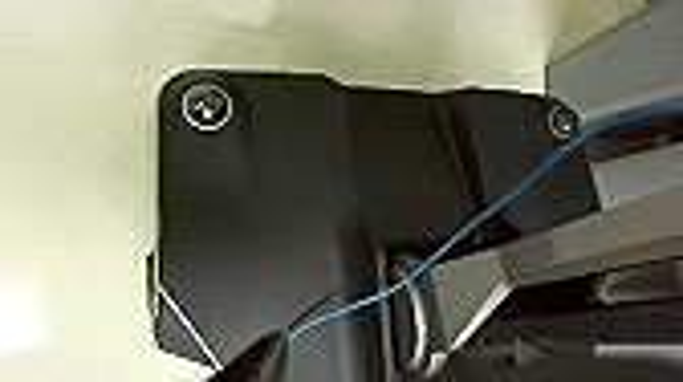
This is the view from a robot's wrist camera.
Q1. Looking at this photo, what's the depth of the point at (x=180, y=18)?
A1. 71.3 centimeters

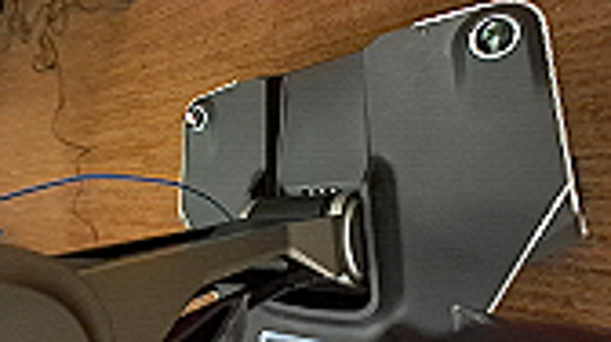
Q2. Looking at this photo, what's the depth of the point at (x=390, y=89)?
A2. 47.8 centimeters

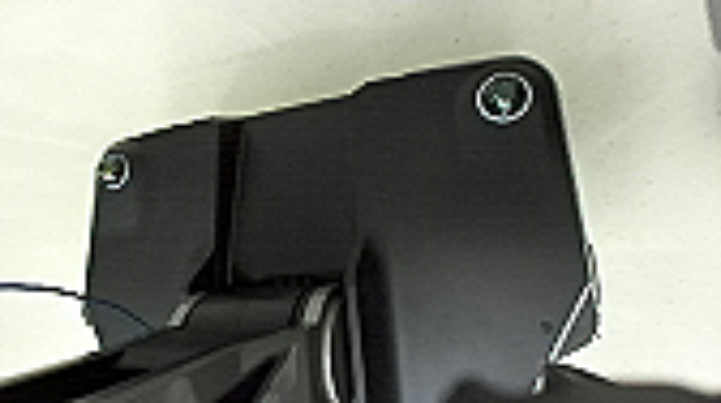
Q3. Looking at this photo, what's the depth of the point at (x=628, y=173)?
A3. 61.1 centimeters

